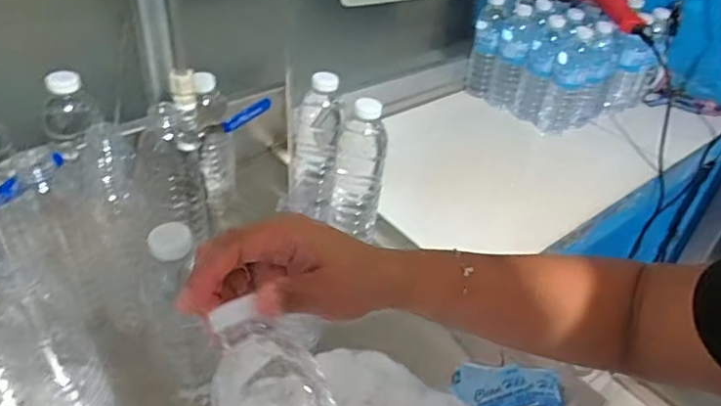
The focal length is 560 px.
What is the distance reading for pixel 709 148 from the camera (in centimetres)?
115.2

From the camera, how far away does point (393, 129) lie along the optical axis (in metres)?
1.101

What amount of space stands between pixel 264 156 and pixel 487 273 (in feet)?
1.828

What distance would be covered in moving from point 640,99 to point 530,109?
28.6cm

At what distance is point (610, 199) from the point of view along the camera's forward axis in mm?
1112

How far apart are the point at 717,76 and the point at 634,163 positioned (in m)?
0.340

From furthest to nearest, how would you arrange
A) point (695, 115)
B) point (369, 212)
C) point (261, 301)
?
1. point (695, 115)
2. point (369, 212)
3. point (261, 301)

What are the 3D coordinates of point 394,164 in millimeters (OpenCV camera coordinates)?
(71, -78, 1146)

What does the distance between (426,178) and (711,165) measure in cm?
64.0

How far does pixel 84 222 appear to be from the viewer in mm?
572

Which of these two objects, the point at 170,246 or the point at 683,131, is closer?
the point at 170,246

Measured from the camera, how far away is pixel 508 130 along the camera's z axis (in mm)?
1088

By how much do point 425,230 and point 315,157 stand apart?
556mm

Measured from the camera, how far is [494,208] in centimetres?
117.8

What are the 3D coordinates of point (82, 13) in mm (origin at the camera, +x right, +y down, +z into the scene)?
(-446, -305, 926)

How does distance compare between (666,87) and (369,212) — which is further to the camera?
(666,87)

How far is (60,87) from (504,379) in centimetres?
56.4

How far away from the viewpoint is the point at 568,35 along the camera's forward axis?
1.004 metres

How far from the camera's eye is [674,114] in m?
1.195

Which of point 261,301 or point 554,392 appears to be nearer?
point 261,301

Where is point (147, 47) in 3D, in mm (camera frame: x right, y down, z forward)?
(-277, -203, 747)

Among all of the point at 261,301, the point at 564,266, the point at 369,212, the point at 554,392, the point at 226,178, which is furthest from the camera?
the point at 226,178

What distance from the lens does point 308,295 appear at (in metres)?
0.307
